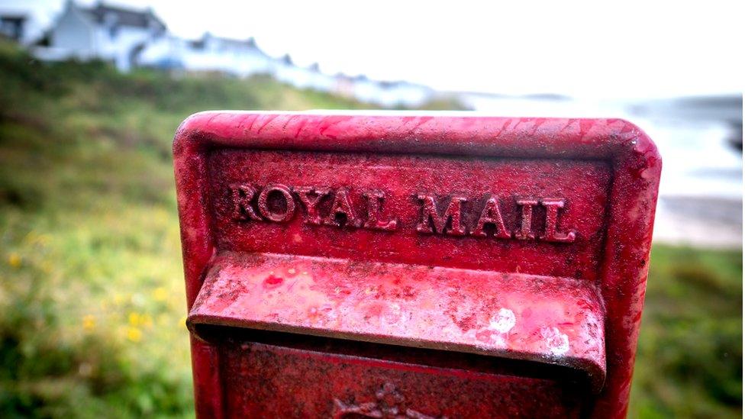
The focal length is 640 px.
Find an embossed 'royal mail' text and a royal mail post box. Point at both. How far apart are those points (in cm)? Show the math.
Embossed 'royal mail' text: pixel (382, 220), depth ≈ 34.9 cm
Royal mail post box: pixel (414, 261), depth ≈ 35.1 cm
Gap in the image plane ≈ 2.9 cm
Depth gap = 35.1 - 34.9 = 0.2 cm
Straight-line distance = √(gap in the image plane² + depth gap²) = √(2.9² + 0.2²) = 2.9 cm
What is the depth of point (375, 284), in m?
0.347
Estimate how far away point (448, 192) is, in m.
0.336
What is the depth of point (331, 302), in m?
0.343
